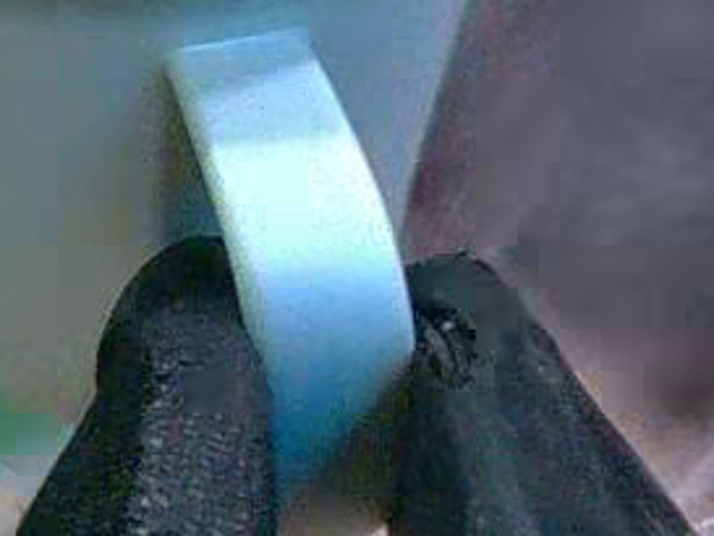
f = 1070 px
### Quick one: depth of point (x=469, y=294)?
[1] 13.1 centimetres
[2] 8.2 centimetres
[3] 5.1 centimetres
2

### Can you tell how far point (x=51, y=111) is from the camera?
[1] 8.4 centimetres
[2] 4.0 centimetres
1

### Using depth, how far is point (x=51, y=111) from point (x=260, y=443)?
[1] 3.5 centimetres
[2] 5.8 centimetres
[3] 2.1 centimetres
1

### point (x=58, y=254) vs point (x=92, y=526), which is further away
[1] point (x=92, y=526)
[2] point (x=58, y=254)
2

### Is the gap between the camera and point (x=48, y=113) smaller than 11 centimetres?
[1] Yes
[2] No
1

### how far away is point (x=260, y=443) from the camera in this shot
[1] 2.0 centimetres
[2] 3.0 centimetres
[3] 4.5 centimetres
[4] 6.7 centimetres
4

### Could you estimate how far point (x=414, y=304) is from the camera?
[1] 8.1 centimetres
[2] 12.4 centimetres
[3] 29.3 centimetres
[4] 19.1 centimetres
1

### what is distance between point (x=48, y=113) and point (x=58, y=254)
[1] 19.5 centimetres
[2] 1.9 centimetres
[3] 9.0 centimetres
[4] 4.2 centimetres
2

